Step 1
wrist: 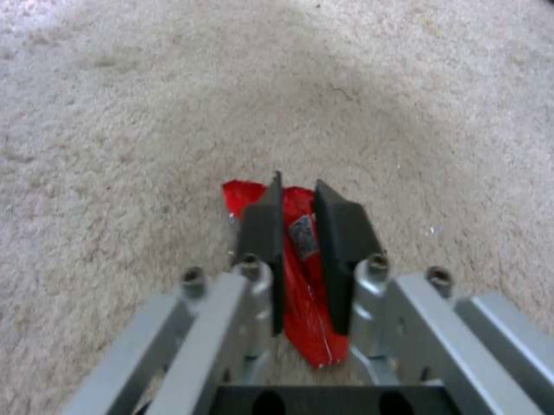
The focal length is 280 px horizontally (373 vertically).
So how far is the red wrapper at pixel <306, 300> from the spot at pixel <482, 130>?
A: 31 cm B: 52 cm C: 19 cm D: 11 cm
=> C
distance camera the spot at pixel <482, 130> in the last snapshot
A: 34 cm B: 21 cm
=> B
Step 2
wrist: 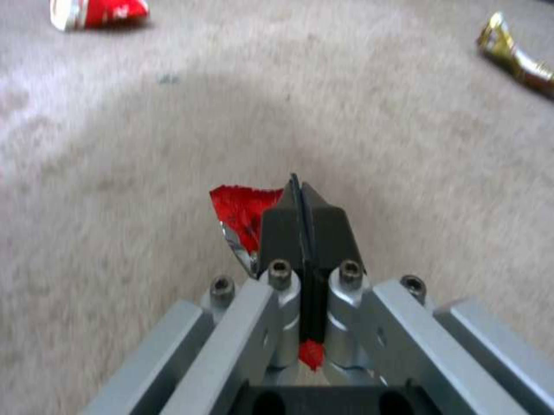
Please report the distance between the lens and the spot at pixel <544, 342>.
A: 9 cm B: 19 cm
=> B
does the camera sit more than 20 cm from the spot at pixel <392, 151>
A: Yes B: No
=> A
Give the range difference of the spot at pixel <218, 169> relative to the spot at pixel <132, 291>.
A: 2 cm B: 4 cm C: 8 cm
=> C
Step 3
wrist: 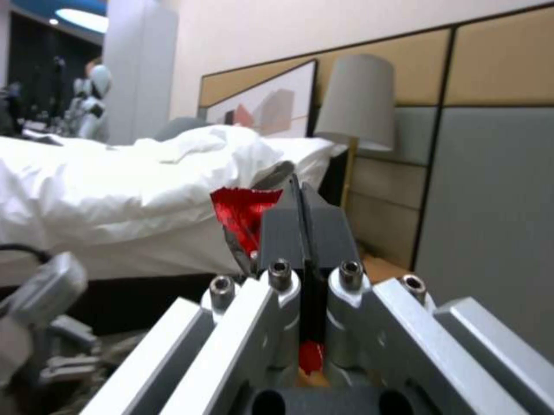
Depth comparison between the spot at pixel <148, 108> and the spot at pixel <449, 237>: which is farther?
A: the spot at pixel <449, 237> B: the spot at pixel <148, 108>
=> B
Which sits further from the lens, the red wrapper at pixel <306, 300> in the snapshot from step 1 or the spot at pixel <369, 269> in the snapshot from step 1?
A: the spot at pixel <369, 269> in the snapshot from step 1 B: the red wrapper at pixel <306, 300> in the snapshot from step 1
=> B
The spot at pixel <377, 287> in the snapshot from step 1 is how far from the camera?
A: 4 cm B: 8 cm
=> B
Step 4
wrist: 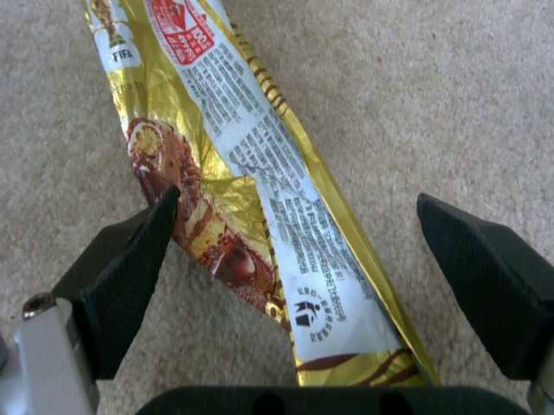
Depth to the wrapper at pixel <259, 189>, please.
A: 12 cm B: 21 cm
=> A
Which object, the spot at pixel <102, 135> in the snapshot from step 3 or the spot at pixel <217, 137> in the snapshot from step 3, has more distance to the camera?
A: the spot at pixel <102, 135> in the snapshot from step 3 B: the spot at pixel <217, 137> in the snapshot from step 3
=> A
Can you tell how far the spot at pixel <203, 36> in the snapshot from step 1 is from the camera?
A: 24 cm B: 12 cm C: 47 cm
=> A
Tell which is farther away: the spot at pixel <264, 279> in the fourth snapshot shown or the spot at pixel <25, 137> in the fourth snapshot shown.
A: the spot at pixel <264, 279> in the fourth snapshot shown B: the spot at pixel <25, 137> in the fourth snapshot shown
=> B
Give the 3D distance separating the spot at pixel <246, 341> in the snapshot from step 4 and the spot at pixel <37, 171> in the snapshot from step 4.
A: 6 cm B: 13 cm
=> B
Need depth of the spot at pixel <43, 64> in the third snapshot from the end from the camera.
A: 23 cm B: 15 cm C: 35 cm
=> C
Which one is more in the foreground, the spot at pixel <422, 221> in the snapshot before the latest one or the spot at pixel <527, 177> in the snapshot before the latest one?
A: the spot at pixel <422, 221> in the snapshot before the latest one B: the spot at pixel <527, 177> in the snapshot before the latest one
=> B
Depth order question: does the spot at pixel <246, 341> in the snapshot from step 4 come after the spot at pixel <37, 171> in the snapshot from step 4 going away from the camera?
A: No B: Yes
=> A
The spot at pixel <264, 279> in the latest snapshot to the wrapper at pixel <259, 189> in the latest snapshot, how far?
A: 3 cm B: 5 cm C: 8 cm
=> A
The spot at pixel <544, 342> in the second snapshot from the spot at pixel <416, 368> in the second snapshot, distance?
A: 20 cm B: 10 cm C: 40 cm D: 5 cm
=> A
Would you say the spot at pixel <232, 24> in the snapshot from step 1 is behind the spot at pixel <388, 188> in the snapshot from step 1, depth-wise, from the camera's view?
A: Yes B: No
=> A
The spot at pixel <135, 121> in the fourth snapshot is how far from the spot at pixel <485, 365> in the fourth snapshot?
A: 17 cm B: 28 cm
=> A
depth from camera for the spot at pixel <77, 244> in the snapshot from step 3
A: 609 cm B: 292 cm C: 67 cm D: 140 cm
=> C
